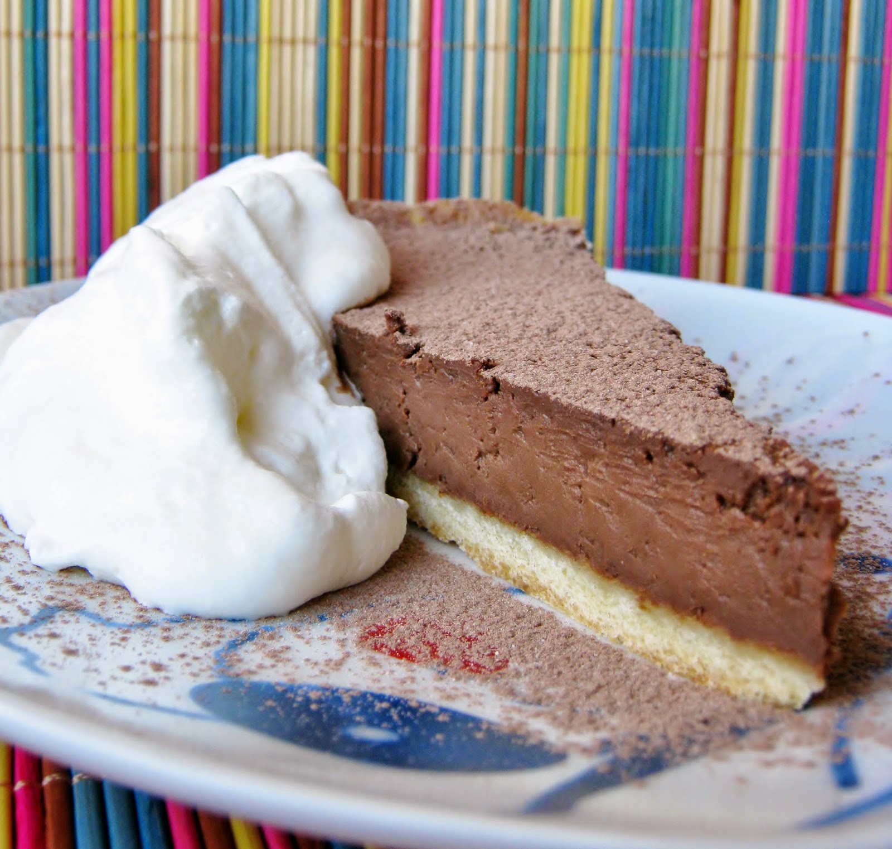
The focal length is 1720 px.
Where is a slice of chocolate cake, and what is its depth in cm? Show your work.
Position in the image: (591, 451)
Edges: (356, 208), (823, 669)
Size in the image = √((823 − 356)² + (669 − 208)²) = 656 px
Physical size ≈ 10.0 cm
Depth = focal length × physical size ÷ size in the image = 1720 × 10.0 ÷ 656 = 26.2 cm
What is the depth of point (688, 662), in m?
0.243
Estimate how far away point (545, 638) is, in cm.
25.1
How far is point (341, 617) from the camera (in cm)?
25.2
